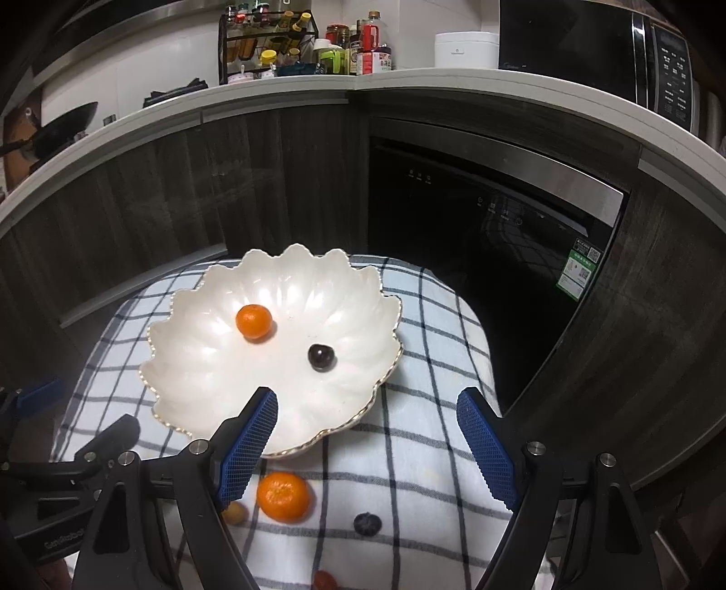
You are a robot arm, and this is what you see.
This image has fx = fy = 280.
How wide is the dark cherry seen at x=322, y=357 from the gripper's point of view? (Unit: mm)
roughly 30 mm
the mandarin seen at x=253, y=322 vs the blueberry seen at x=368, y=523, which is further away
the mandarin
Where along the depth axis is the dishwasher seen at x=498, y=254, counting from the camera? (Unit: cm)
roughly 44.1 cm
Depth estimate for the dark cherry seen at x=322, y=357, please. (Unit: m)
roughly 0.287 m
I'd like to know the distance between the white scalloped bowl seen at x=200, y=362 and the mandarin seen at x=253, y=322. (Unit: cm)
roughly 8.6 cm
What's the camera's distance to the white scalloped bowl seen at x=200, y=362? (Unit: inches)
roughly 11.4 in
